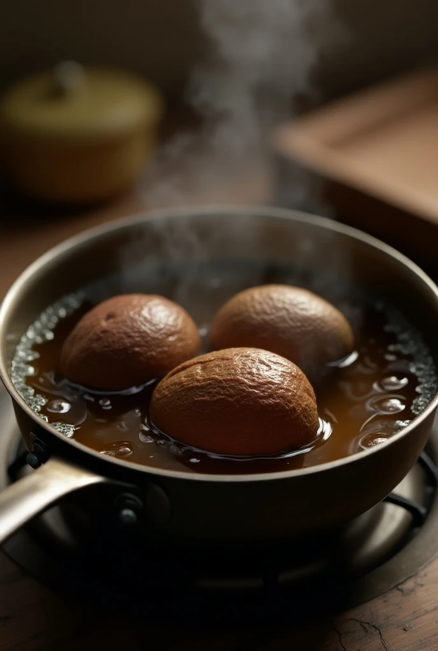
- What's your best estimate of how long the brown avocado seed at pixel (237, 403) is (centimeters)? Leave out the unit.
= 5.4
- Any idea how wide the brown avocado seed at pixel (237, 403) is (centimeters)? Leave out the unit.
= 3.5
